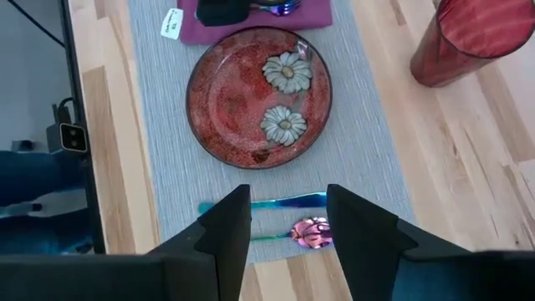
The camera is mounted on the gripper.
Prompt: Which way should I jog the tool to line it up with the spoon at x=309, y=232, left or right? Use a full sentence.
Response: Aligning the TCP with the spoon at x=309, y=232 requires a shift to the right.

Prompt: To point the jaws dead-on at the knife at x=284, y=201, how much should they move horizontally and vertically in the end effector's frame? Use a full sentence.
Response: Aligning the claw with the knife at x=284, y=201 in the gripper's own frame takes 1.7 centimetres to the right and 14.7 centimetres down.

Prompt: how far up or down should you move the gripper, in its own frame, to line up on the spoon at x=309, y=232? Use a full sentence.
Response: The up/down offset of the spoon at x=309, y=232 from the tool axis, in gripper coordinates, is 17.7 centimetres down.

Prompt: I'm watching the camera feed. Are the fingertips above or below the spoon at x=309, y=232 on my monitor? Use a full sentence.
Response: The fingertips appear above the spoon at x=309, y=232 in the image.

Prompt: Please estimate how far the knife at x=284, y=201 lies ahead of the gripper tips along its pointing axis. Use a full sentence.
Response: Moving straight along its axis, the tool tip reaches the level of the knife at x=284, y=201 after 24.1 centimetres.

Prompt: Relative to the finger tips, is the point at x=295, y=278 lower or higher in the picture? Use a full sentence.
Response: The point at x=295, y=278 is lower in the picture.

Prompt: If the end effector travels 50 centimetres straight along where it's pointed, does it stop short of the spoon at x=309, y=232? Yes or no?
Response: no

